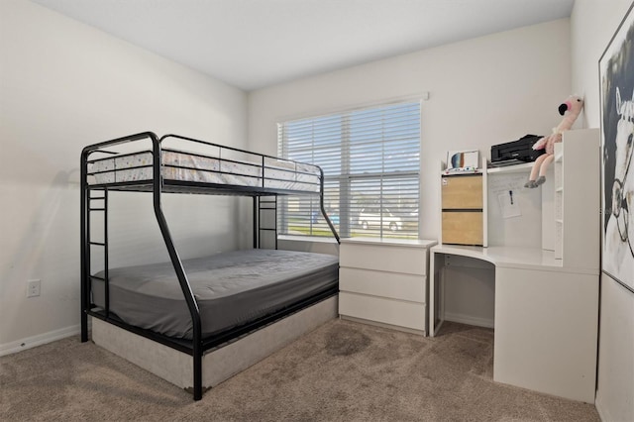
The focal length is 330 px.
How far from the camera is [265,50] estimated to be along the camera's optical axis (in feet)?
9.96

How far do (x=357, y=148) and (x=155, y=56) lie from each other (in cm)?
213

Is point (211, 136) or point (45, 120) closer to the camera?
point (45, 120)

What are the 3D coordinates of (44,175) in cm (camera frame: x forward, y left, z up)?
(238, 197, 25)

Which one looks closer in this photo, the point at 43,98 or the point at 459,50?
the point at 43,98

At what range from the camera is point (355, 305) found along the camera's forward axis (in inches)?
110

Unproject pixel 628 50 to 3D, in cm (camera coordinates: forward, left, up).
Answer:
(125, -118, 61)

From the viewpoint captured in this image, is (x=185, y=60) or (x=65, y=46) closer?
(x=65, y=46)

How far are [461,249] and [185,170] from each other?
79.1 inches

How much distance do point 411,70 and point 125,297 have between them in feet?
9.79

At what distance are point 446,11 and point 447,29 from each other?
0.88 feet

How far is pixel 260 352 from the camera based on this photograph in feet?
6.80

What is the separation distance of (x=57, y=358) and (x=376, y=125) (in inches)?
123

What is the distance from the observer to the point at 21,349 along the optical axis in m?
2.25

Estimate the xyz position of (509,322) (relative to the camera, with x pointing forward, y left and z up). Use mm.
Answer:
(1851, -1084, -627)

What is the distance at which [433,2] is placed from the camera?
91.4 inches

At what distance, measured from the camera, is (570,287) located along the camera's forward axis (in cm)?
171

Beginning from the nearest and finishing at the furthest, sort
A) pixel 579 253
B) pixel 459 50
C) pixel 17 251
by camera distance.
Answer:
pixel 579 253, pixel 17 251, pixel 459 50

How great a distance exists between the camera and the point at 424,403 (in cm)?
166

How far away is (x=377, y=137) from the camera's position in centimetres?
331

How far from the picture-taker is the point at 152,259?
3.08 metres

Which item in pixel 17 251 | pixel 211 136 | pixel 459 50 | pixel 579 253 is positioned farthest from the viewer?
pixel 211 136

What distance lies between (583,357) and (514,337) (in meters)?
0.30
